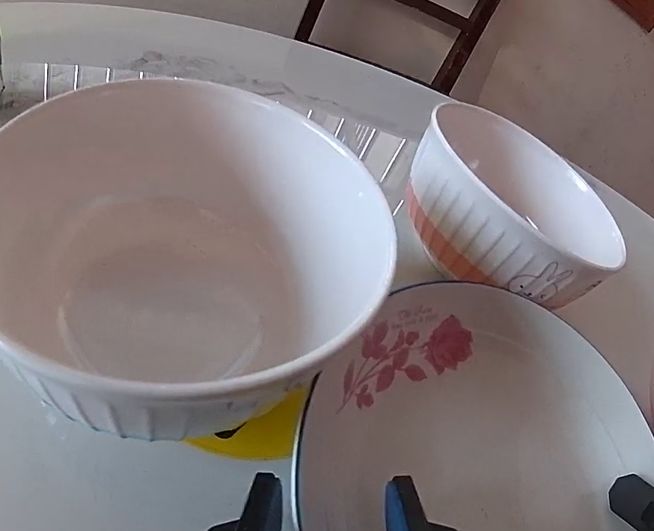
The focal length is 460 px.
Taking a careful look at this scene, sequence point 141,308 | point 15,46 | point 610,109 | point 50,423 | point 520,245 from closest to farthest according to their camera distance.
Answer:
point 50,423 → point 141,308 → point 520,245 → point 15,46 → point 610,109

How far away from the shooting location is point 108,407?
76 millimetres

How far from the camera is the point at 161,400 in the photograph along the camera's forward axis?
0.244 ft

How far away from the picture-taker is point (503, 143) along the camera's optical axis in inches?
9.45

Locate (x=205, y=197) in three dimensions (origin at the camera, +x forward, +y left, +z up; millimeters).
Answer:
(155, 42, 25)

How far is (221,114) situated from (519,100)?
41.70 inches

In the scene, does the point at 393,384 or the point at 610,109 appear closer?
the point at 393,384

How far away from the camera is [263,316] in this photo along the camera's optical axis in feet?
0.475

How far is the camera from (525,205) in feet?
0.815

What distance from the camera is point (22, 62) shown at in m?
0.245

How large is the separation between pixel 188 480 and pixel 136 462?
16 mm

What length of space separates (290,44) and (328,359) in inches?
14.43

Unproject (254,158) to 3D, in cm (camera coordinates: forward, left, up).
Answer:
(15.0, 2.4, 3.7)

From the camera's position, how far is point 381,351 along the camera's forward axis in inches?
5.95

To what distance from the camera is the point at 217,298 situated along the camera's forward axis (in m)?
0.146

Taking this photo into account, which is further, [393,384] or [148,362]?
[393,384]

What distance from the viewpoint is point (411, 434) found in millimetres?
147

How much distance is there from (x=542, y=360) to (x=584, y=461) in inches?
1.95

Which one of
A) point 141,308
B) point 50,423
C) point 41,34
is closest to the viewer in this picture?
point 50,423

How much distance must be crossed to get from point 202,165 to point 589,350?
6.83 inches

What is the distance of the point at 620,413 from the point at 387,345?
0.117m

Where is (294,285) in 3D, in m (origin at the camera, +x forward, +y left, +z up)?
(0.146, 0.010, -0.006)

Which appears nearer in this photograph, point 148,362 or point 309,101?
point 148,362
